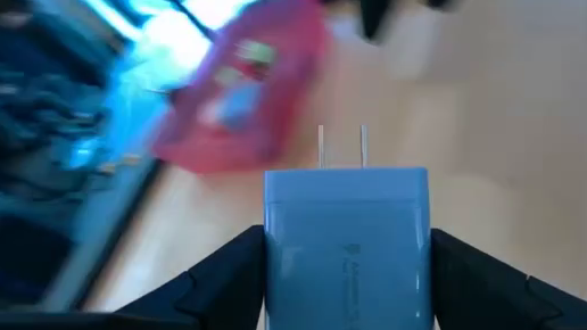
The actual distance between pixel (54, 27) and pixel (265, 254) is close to 158.3 inches.
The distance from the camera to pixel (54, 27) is 130.7 inches.
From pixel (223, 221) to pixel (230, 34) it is 13.2 inches.
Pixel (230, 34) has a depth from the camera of 24.0 inches.
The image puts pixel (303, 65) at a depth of 18.2 inches.
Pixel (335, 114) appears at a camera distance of 16.1 inches.
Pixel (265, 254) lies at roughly 3.8 inches from the camera.
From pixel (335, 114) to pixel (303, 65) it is 3.7 inches.
